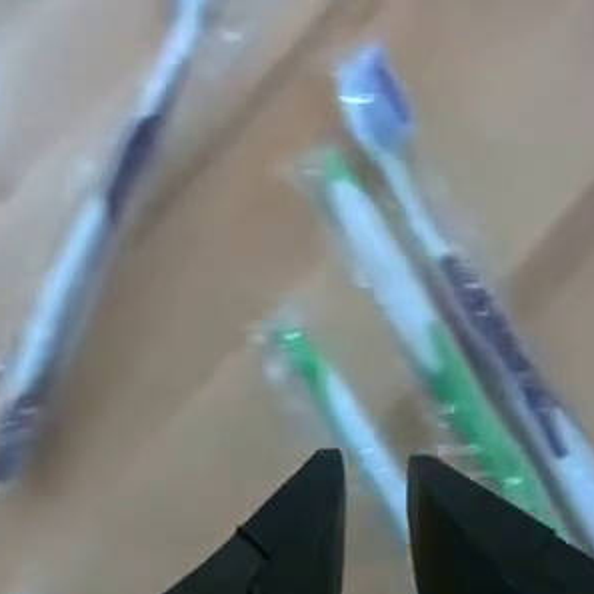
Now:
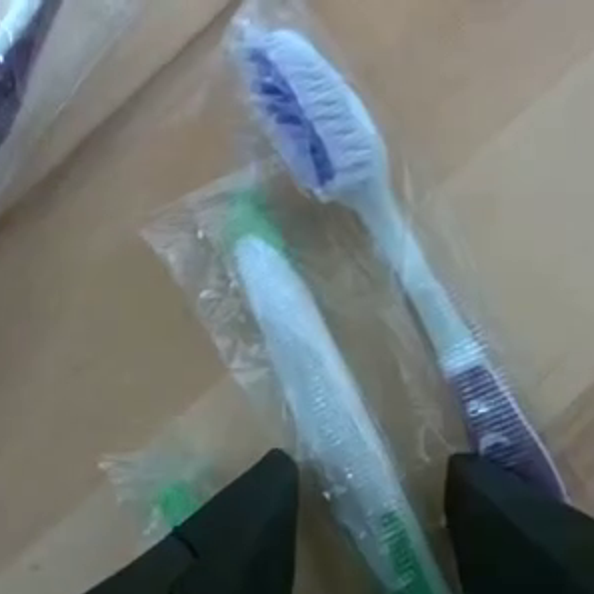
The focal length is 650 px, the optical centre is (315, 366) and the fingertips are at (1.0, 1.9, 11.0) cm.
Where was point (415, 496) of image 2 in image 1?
[444, 318]
